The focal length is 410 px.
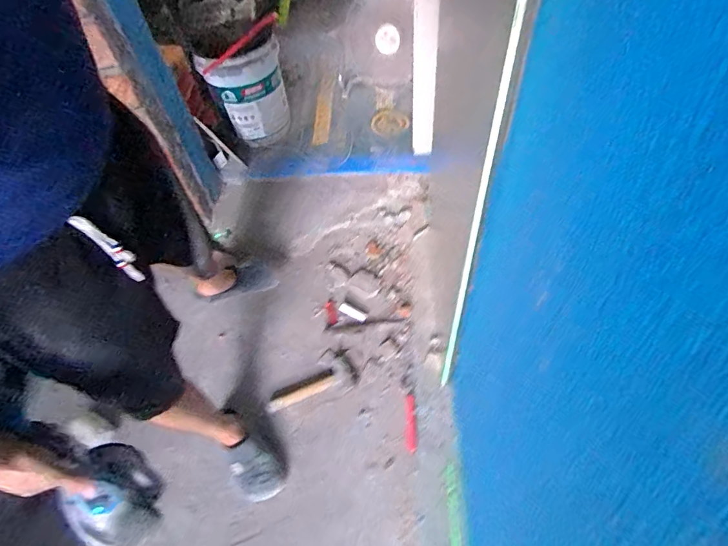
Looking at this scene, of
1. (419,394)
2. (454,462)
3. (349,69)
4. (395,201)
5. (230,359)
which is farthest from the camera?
(349,69)

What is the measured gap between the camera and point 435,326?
1105mm

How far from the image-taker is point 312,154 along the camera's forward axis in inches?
58.35

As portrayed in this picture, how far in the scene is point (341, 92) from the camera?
1613mm

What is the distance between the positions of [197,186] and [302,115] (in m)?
0.569

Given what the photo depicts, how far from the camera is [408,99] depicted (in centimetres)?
155.6

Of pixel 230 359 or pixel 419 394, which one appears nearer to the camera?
pixel 419 394

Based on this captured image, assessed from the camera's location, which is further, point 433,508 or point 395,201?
point 395,201

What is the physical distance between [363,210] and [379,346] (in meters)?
0.476

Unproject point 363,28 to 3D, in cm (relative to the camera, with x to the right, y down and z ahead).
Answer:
(-0.1, -103.3, 173.1)

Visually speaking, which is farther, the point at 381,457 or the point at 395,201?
the point at 395,201

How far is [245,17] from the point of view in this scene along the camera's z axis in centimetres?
147.0

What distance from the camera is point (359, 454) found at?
0.968 meters

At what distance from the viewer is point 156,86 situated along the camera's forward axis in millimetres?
1094

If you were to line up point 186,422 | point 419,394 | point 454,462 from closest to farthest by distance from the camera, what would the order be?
point 186,422 < point 454,462 < point 419,394

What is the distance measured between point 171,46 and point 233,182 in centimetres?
46.5

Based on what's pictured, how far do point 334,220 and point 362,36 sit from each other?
0.890 meters

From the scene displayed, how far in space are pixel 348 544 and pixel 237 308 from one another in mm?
665

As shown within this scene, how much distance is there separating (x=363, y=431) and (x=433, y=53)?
1127 mm

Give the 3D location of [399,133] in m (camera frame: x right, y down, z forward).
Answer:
(0.129, -0.505, 1.482)

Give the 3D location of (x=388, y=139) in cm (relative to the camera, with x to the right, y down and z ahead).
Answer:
(8.7, -48.3, 148.1)

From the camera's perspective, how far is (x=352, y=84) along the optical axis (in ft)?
5.287

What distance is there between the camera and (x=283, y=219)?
1.390 meters
